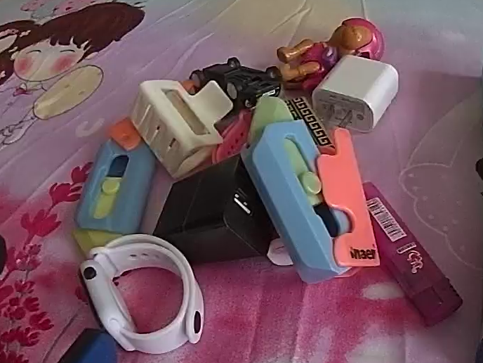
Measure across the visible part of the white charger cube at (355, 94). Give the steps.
True size ≈ 4.4 cm
Edge pixels: (329, 72), (382, 116)
Size in the image = sqrt((382 - 329)^2 + (116 - 72)^2) = 69 px
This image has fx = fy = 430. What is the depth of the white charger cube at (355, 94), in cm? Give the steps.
Depth = focal length * true size / size in the image = 430 * 4.4 / 69 = 27.4 cm
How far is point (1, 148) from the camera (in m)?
0.278
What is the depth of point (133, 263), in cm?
19.9
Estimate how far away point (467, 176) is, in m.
0.234
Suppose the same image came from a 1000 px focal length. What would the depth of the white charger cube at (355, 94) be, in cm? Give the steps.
Depth = focal length * true size / size in the image = 1000 * 4.4 / 69 = 63.8 cm
